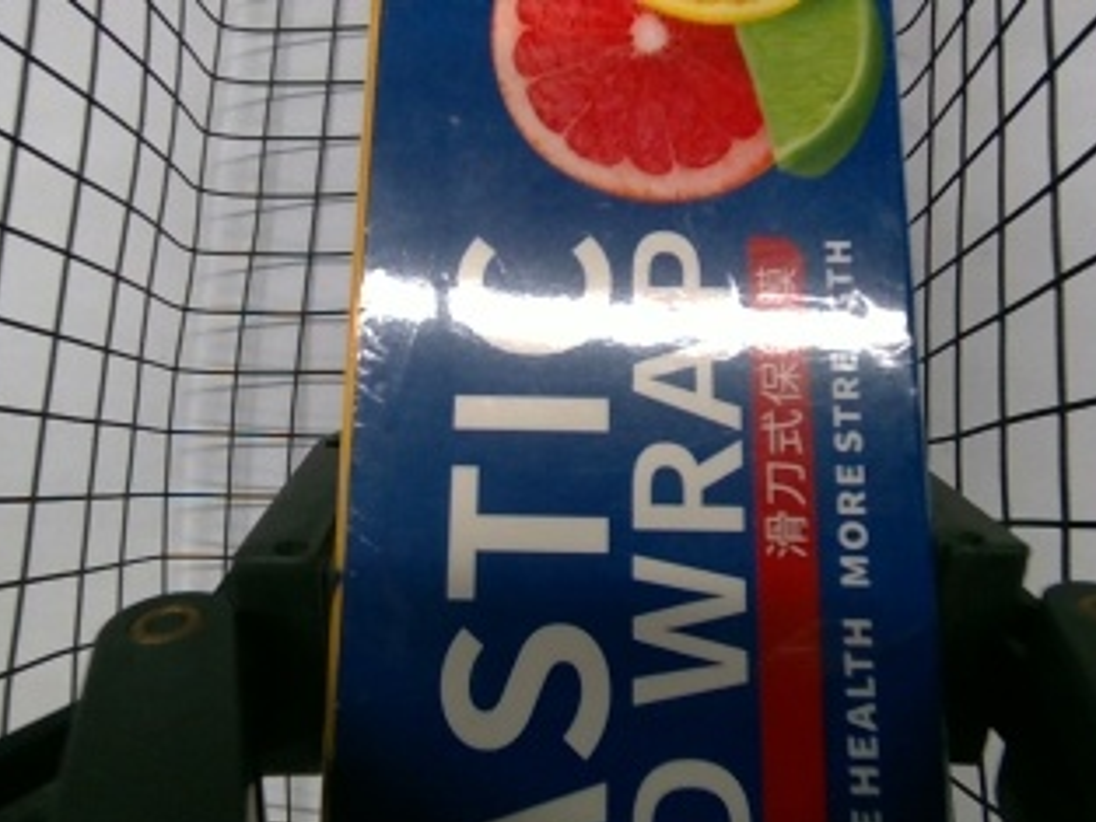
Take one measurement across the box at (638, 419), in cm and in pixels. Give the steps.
Actual span ≈ 5.2 cm
Edges: (348, 419), (919, 419)
Span in pixels = 919 - 348 = 571 px
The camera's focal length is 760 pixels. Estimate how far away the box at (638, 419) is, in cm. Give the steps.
Depth = focal length × actual span / span in pixels = 760 × 5.2 / 571 = 6.9 cm
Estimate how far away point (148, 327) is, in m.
0.170
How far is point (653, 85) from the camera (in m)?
0.073
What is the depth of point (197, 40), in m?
0.176
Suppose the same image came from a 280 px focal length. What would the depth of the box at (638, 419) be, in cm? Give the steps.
Depth = focal length × actual span / span in pixels = 280 × 5.2 / 571 = 2.5 cm
